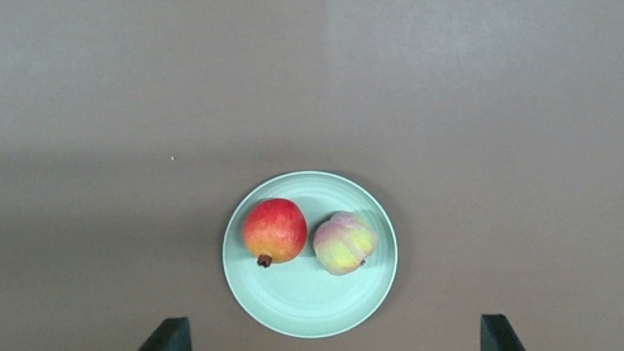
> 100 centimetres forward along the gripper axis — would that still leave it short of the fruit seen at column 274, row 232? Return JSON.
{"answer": false}
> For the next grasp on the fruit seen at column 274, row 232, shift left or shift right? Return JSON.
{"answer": "left"}
